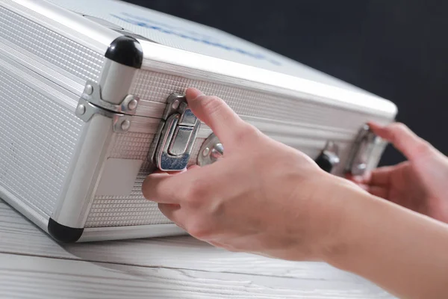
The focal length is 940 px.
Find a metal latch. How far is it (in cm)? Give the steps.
Pixel: (175, 135)
Edges: (168, 170), (183, 95)
Size in pixels = √((183 − 168)² + (170 − 95)²) = 76 px
Actual size ≈ 5.5 cm
Depth = focal length × actual size / size in pixels = 940 × 5.5 / 76 = 68.0 cm
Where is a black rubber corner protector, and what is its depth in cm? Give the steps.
Pixel: (125, 51)
Edges: (109, 45), (142, 58)
Size in pixels = √((142 − 109)² + (58 − 45)²) = 35 px
Actual size ≈ 2.3 cm
Depth = focal length × actual size / size in pixels = 940 × 2.3 / 35 = 61.8 cm
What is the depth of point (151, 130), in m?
0.659
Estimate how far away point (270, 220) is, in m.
0.585
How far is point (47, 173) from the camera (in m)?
0.654
